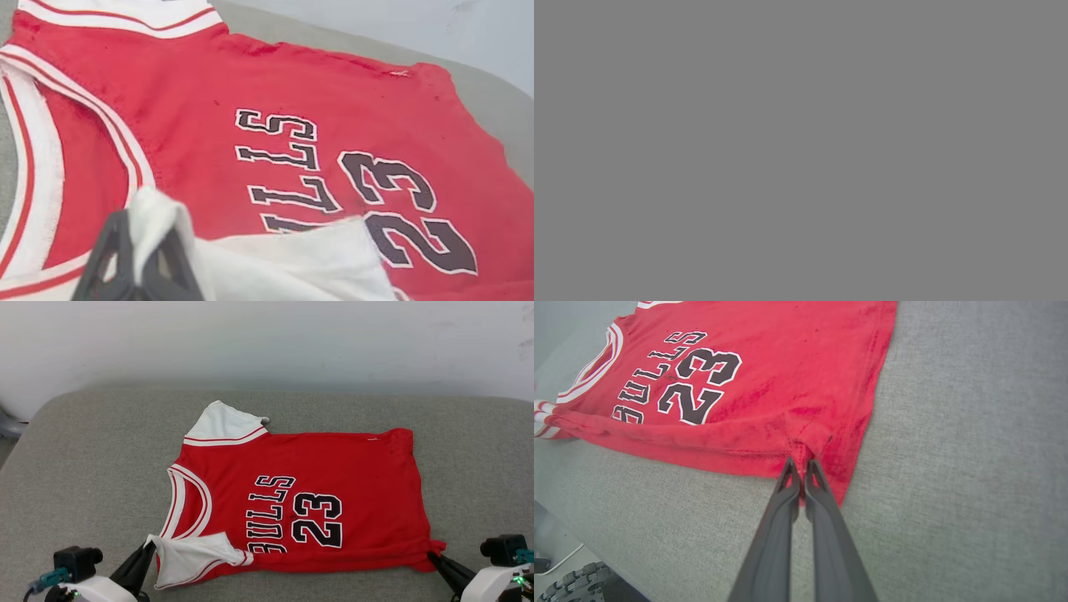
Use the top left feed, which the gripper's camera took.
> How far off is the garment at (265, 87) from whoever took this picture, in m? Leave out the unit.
0.368
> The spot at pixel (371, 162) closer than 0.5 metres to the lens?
yes
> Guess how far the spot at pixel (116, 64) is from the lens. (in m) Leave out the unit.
0.296
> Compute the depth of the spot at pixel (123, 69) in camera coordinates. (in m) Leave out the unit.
0.294
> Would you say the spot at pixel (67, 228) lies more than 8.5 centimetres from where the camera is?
yes
